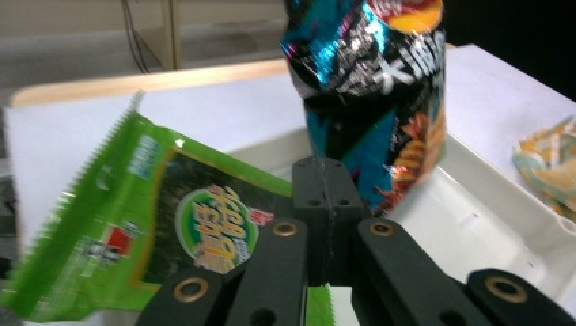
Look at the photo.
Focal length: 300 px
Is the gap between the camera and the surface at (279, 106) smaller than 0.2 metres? No
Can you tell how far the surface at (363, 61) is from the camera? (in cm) I'd say 18.3 centimetres.
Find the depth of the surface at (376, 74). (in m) 0.181 metres, roughly.
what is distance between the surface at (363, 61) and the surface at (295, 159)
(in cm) Approximately 11.2 centimetres.
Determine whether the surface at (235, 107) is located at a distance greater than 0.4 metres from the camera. No
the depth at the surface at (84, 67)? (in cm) Approximately 131.0 centimetres.
